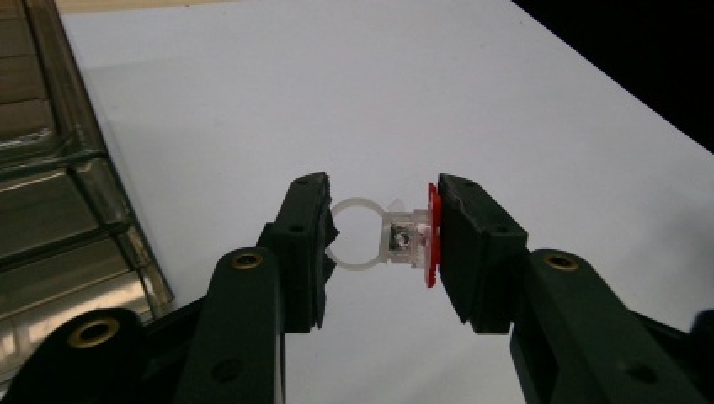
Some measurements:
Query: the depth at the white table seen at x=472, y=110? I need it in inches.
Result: 12.6
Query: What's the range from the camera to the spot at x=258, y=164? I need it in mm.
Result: 232
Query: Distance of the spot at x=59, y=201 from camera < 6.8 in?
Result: Yep
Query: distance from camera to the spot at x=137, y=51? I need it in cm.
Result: 26.6
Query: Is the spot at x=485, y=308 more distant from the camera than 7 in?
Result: Nope
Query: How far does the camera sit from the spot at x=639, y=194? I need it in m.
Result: 0.305
